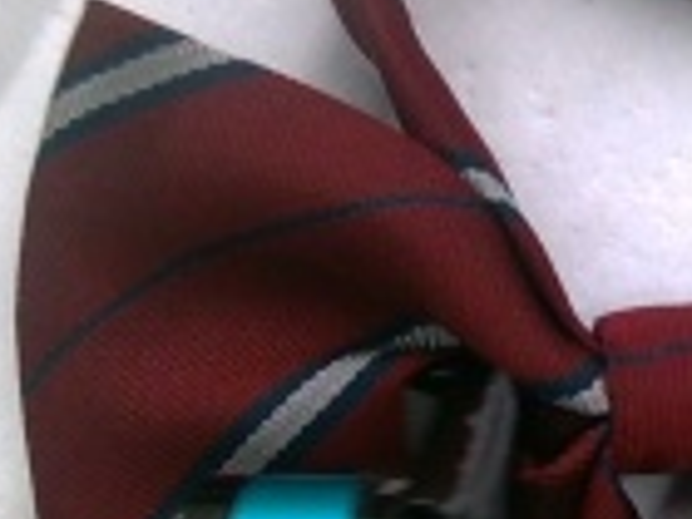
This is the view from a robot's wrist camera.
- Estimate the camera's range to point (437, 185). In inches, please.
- 3.4 in
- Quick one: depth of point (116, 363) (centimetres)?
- 9.4 cm
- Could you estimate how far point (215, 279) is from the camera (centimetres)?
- 9.2 cm
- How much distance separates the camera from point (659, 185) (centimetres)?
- 11.2 cm
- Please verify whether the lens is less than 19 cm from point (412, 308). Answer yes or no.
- yes
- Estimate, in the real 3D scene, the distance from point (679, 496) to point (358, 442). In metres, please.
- 0.036 m
